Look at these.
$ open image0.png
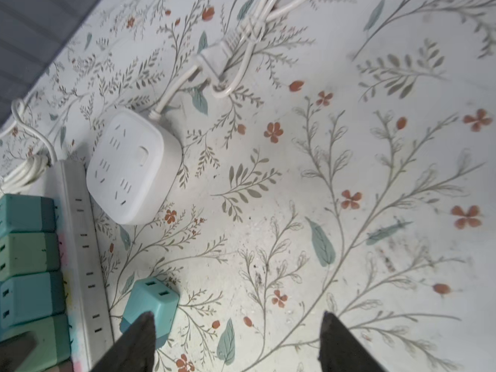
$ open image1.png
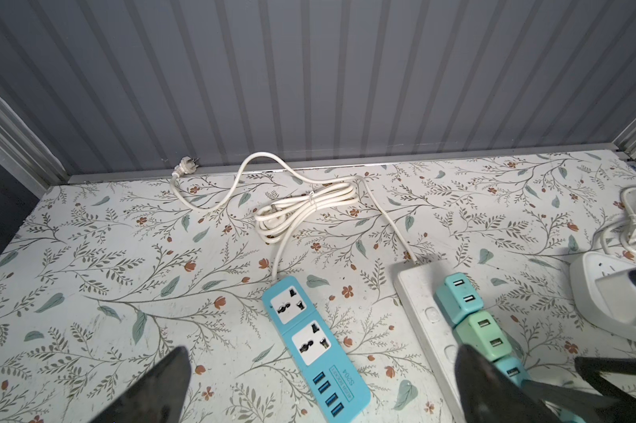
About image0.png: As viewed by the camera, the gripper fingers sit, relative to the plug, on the right.
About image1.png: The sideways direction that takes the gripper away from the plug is left.
